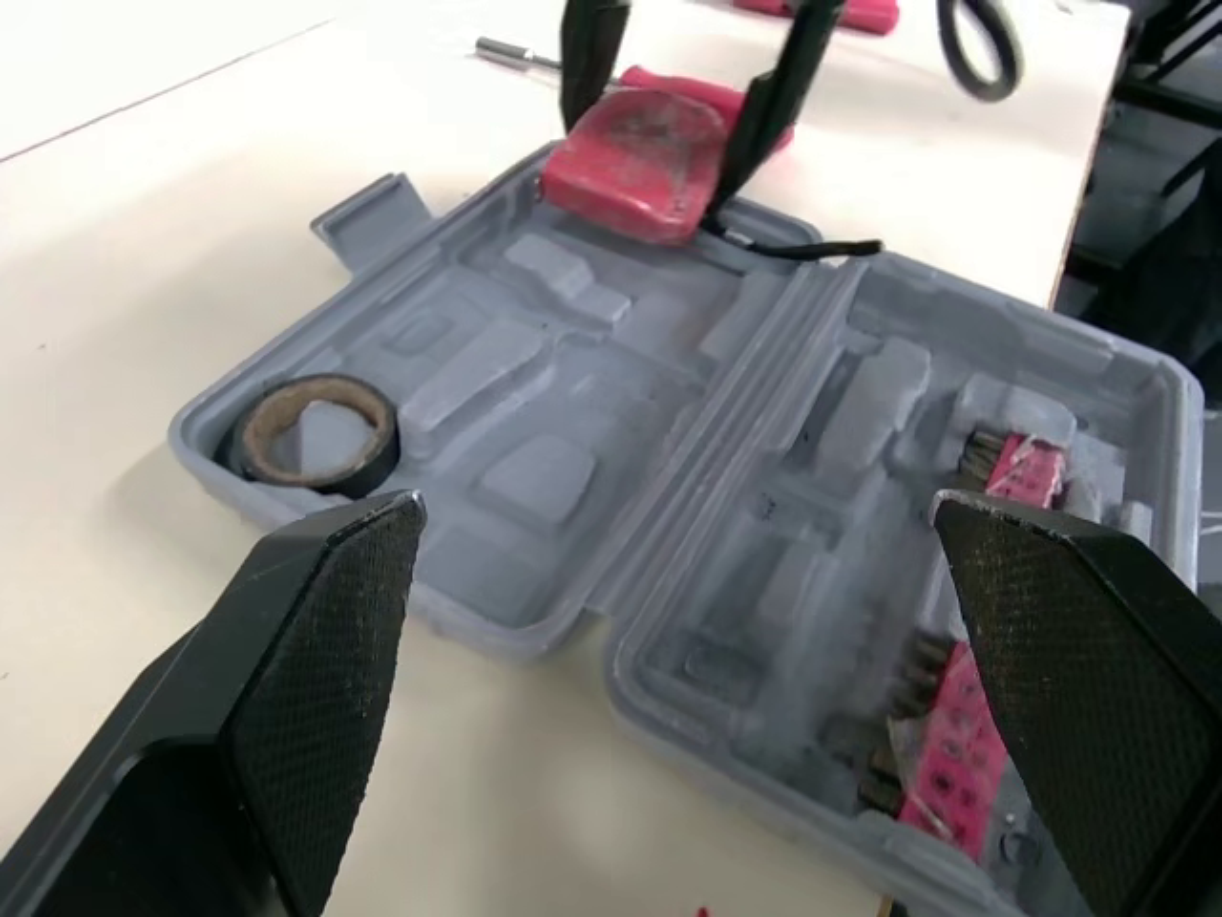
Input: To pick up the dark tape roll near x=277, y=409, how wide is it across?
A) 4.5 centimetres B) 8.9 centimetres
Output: A
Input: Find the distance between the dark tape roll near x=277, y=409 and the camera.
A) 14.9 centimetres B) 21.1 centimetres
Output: B
